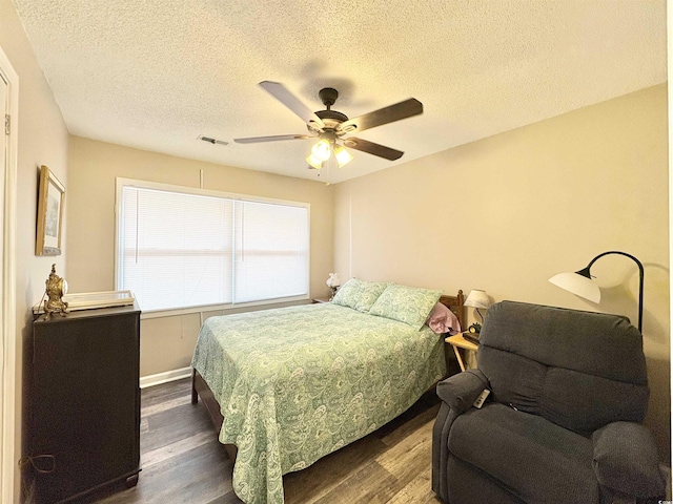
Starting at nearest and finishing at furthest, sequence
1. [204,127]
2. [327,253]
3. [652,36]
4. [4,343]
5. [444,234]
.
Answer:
[4,343], [652,36], [204,127], [444,234], [327,253]

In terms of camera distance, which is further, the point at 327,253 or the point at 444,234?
the point at 327,253

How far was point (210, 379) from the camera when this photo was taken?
2.24 meters

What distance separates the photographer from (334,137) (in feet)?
6.21

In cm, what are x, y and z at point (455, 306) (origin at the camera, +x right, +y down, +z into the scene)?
(127, 58, 293)

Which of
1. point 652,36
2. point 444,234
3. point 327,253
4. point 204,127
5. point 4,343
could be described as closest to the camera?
point 4,343

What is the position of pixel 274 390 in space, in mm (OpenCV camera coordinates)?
(-367, 824, 1637)

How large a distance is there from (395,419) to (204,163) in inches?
140

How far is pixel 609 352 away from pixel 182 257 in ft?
12.8

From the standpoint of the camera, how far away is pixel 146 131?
8.61 ft

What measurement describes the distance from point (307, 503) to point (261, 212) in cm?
321

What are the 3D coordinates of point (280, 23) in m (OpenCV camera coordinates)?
(-0.28, -1.14, 1.37)

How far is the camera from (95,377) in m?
1.59

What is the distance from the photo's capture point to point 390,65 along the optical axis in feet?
5.50

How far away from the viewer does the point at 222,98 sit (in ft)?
6.71

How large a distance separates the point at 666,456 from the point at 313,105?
353 centimetres

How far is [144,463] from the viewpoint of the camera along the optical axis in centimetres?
191

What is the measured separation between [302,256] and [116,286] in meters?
2.32

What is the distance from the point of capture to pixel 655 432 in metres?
1.85

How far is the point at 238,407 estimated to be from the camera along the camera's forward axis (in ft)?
5.45

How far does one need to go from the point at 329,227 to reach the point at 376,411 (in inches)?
121

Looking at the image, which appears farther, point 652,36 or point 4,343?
point 652,36

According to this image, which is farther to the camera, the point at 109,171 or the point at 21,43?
the point at 109,171
